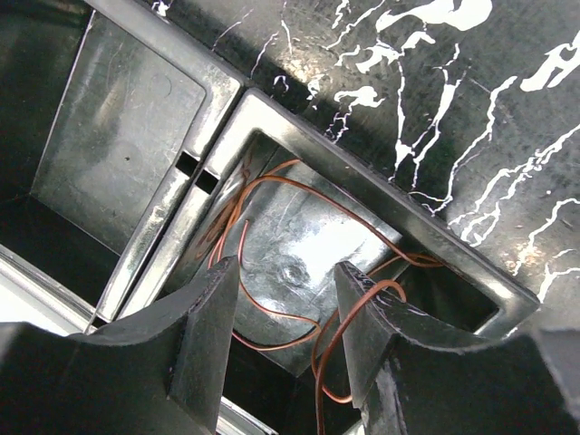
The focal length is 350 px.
Need depth of the black bin at (362, 181) from the camera. Roughly is fine.
11 centimetres

Please tell me the depth of the surface at (8, 105) as seen from the camera. Roughly is fine.
18 centimetres

So how far away from us is the surface at (132, 265) in this picture? Roughly is fine.
14 centimetres

